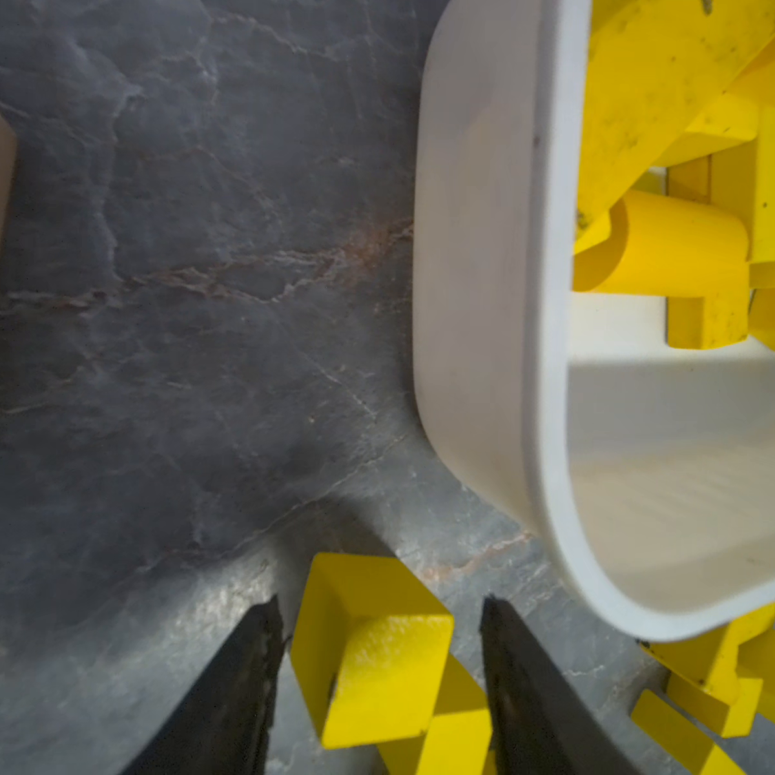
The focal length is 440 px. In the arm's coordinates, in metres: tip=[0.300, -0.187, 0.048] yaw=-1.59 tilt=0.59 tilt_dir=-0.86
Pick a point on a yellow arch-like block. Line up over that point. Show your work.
Yellow arch-like block: at (377, 663)
Spot straight below the gripper: (358, 610)
Error right in the picture ≈ 0.004 m
Error up in the picture ≈ -0.012 m
Picture right, in the arm's axes = (cos(yaw), sin(yaw)) = (cos(-1.59), sin(-1.59)) = (-0.019, -1.000)
Picture up, in the arm's axes = (-sin(yaw), cos(yaw)) = (1.000, -0.019)
Move = error right × picture right + error up × picture up = 0.004 × (-0.019, -1.000) + (-0.012) × (1.000, -0.019) = (-0.012, -0.004) m
Target = tip + move = (0.300, -0.187) + (-0.012, -0.004) = (0.288, -0.191) m
Distance to move = √((-0.012)² + (-0.004)²) = 0.013 m
Lined up before the move (within 0.02 m)? 0.013 < 0.02, so yes
